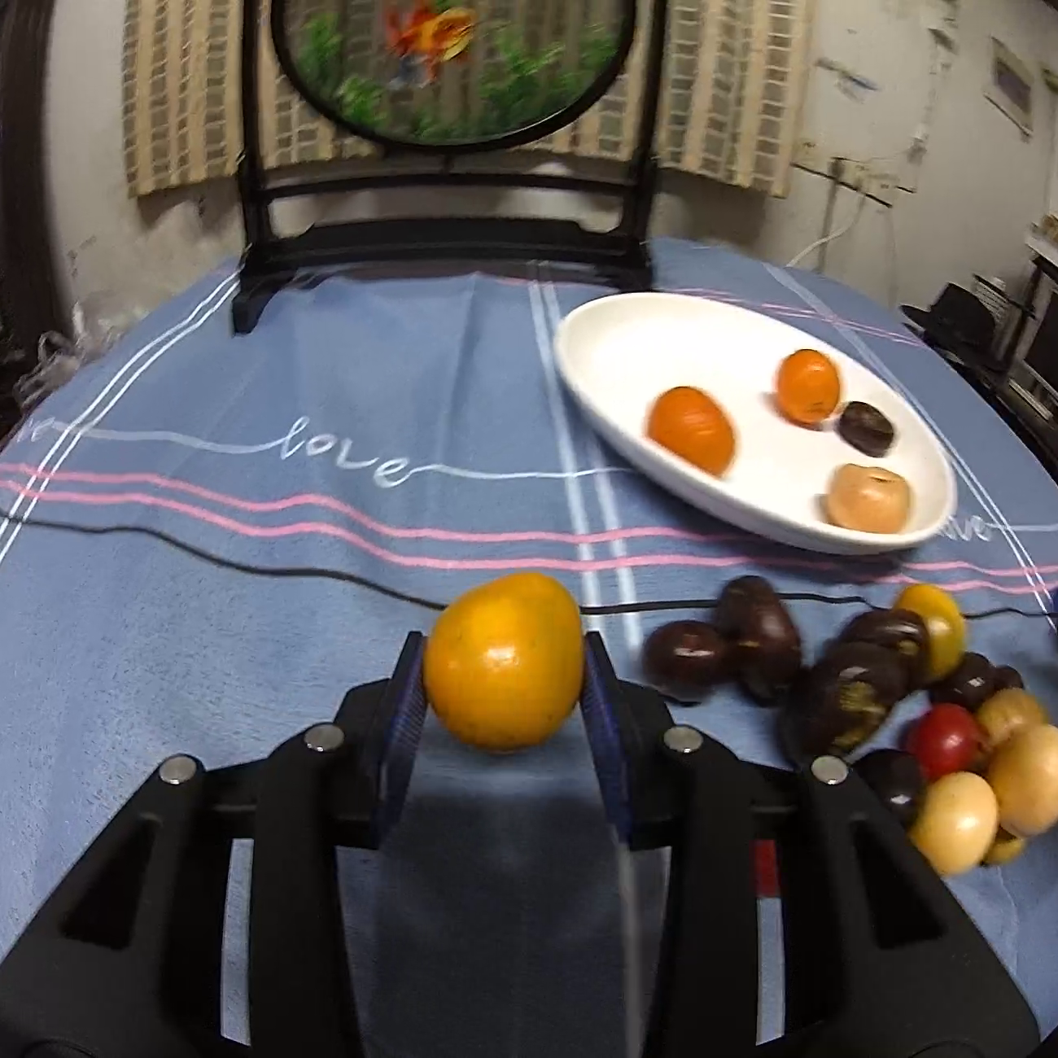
### The yellow-orange fruit at 503,662 doesn't move, so does the white oval plate at 631,343 have to travel farther from the camera or closer to the camera to get to it?
closer

### Tell me if the yellow-orange fruit at 503,662 is up or down from the white oval plate at 631,343 in this photo.
down

### With the gripper fingers opening to 2 cm, is the yellow-orange fruit at 503,662 too wide to fit between them?
yes

